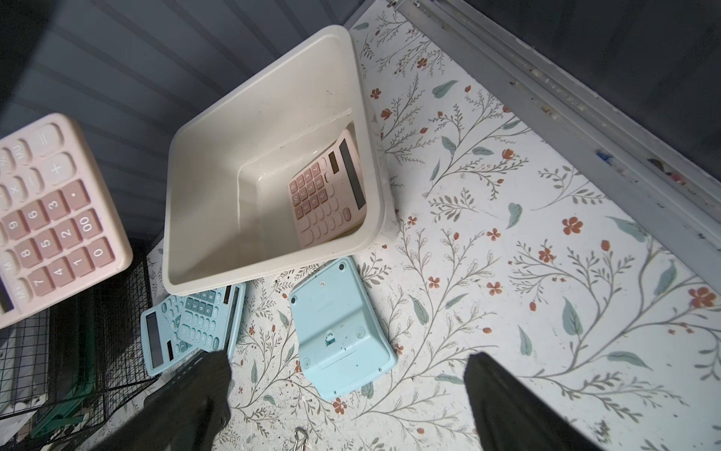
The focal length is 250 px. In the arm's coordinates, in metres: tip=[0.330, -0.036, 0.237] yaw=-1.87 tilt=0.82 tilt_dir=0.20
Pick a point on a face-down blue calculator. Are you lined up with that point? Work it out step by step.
Face-down blue calculator: at (339, 328)
Going straight down, the gripper lands at: (440, 311)
Gap right in the image: about -0.120 m
Gap up in the image: about -0.024 m
Image right, in the arm's axes = (cos(yaw), sin(yaw)) = (cos(-1.87), sin(-1.87)) = (-0.295, -0.956)
Image up, in the arm's axes = (-sin(yaw), cos(yaw)) = (0.956, -0.295)
Move = gap right * image right + gap up * image up = -0.120 * (-0.295, -0.956) + (-0.024) * (0.956, -0.295) = (0.012, 0.122) m
Target = tip + move = (0.330, -0.036) + (0.012, 0.122) = (0.342, 0.086) m
Distance to move = sqrt(0.012^2 + 0.122^2) = 0.123 m
Lined up (within 0.02 m)? 0.123 >= 0.02, so no
